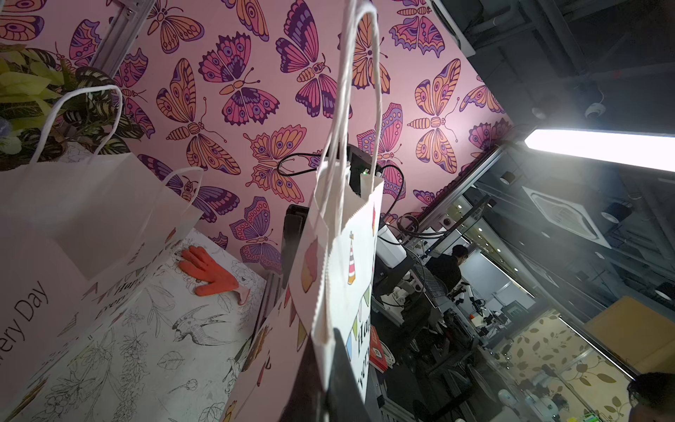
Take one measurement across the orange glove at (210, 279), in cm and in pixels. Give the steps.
Physical size ≈ 9.7 cm
Edge pixels: (197, 294), (222, 267)
Size in the image = √((222 − 197)² + (294 − 267)²) = 37 px
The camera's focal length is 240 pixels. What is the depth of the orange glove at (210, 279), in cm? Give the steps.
Distance = focal length × physical size ÷ size in the image = 240 × 9.7 ÷ 37 = 62.9 cm
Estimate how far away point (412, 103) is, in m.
0.709
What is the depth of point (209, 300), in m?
0.608
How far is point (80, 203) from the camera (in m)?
0.337
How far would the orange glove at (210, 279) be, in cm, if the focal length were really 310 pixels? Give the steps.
Distance = focal length × physical size ÷ size in the image = 310 × 9.7 ÷ 37 = 81.3 cm
